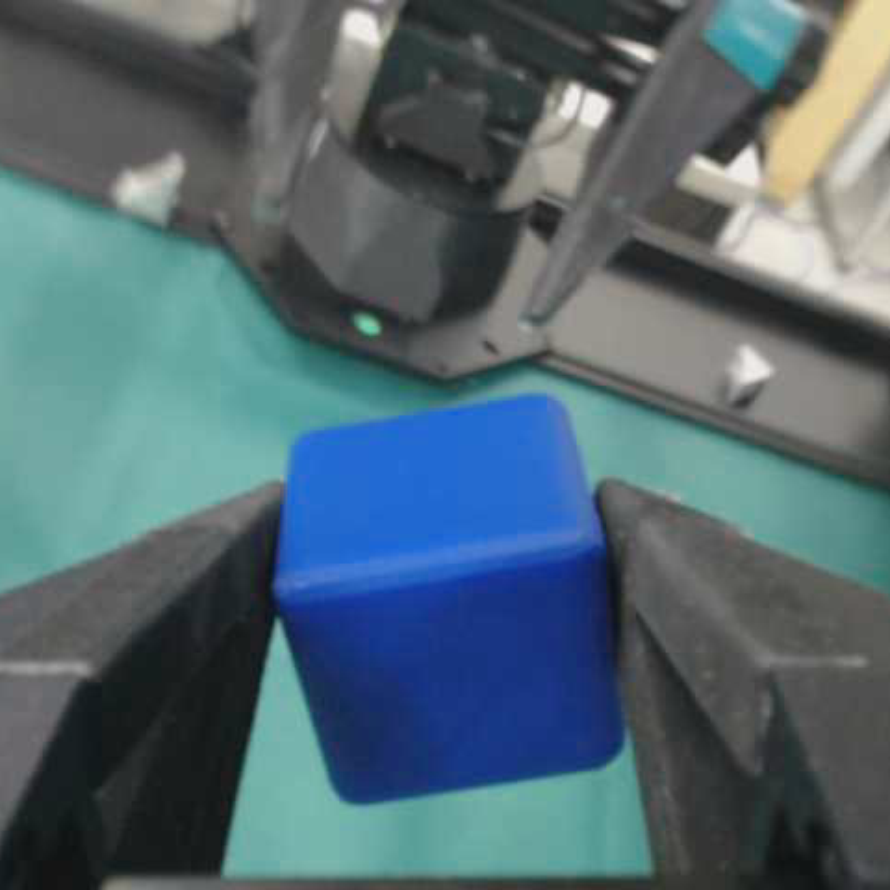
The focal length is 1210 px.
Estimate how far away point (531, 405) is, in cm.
15.7
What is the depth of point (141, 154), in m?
0.672
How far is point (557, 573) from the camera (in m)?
0.135
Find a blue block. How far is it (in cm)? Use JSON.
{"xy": [444, 588], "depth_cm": 13.5}
